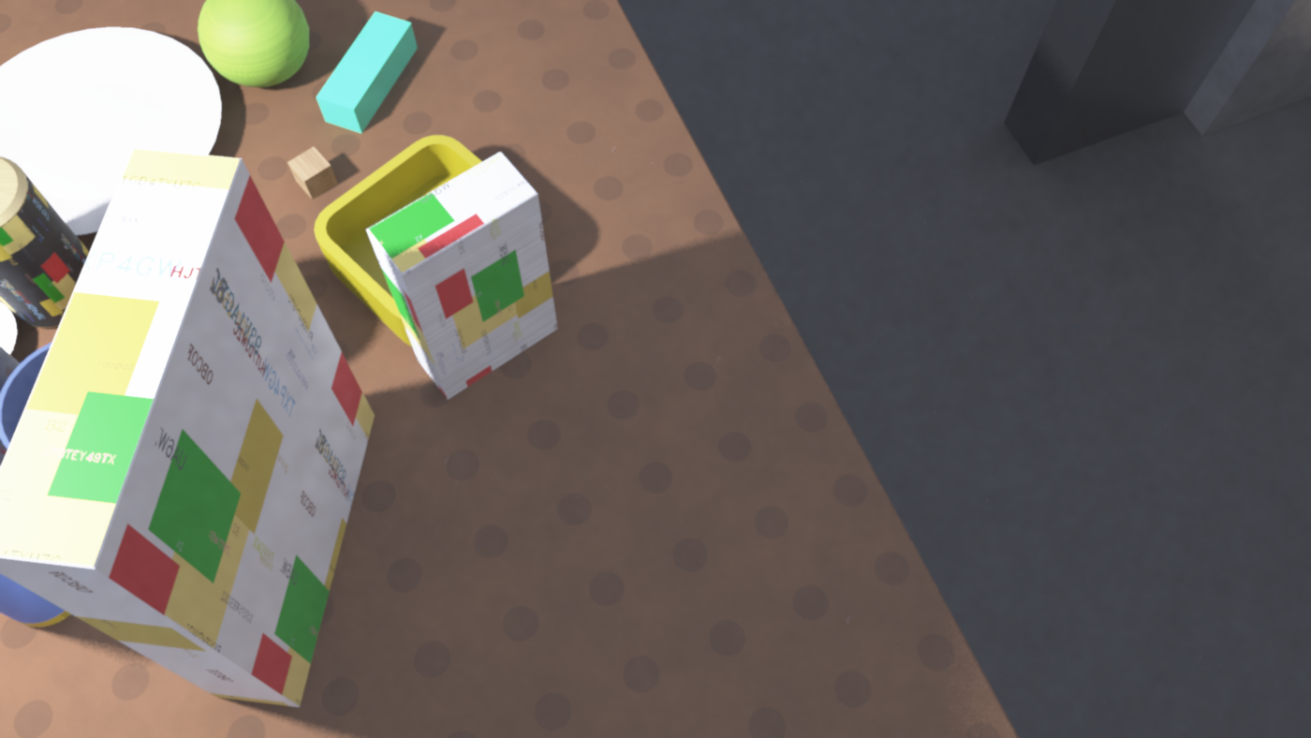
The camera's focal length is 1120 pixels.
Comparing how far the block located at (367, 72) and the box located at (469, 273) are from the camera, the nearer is the box.
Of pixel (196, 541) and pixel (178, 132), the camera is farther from pixel (178, 132).
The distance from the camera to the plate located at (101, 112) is 89.3 centimetres.
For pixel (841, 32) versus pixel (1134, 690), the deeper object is pixel (841, 32).
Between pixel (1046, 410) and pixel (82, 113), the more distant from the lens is pixel (1046, 410).
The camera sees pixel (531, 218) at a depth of 67.9 centimetres.
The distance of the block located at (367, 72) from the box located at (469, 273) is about 29.0 centimetres.
